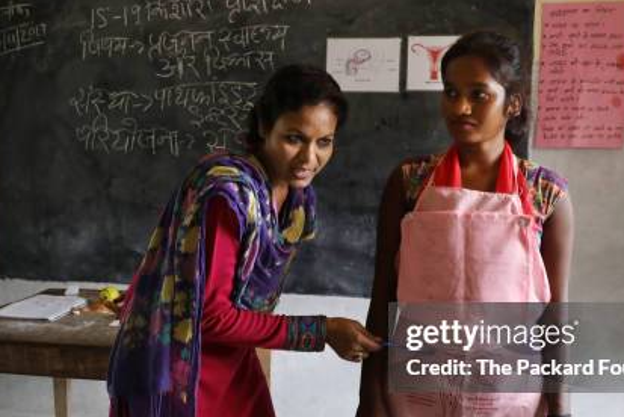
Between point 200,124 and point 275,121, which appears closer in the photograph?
point 275,121

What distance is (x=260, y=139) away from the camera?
133 cm

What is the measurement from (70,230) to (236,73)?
3.59 feet

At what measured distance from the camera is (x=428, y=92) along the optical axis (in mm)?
2713

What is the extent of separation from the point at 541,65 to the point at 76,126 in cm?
203

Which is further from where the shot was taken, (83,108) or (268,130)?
(83,108)

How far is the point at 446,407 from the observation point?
123cm

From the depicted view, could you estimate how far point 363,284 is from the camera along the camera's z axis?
285 centimetres

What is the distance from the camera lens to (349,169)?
2820 millimetres

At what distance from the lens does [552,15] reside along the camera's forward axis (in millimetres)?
2590

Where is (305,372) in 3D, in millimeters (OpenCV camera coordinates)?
(-27, 740, 2930)

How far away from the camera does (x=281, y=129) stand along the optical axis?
125 centimetres

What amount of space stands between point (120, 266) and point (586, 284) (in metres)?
2.06

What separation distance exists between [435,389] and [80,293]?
5.69 ft

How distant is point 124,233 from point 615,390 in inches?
88.8

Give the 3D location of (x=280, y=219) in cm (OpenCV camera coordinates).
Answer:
(-6, 2, 134)

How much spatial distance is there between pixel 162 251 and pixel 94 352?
84 centimetres

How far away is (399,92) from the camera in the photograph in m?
2.73

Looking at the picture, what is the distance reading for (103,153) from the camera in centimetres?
302

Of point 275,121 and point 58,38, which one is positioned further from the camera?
point 58,38

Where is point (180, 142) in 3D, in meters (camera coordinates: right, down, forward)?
(-0.58, -0.29, 2.94)
